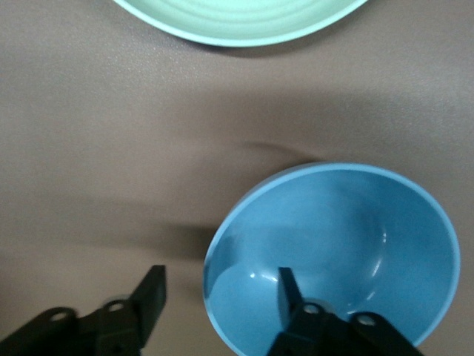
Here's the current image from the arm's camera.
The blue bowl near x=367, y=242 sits 0.102 m from the gripper's fingertips.
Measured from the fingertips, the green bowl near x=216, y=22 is 0.147 m away.
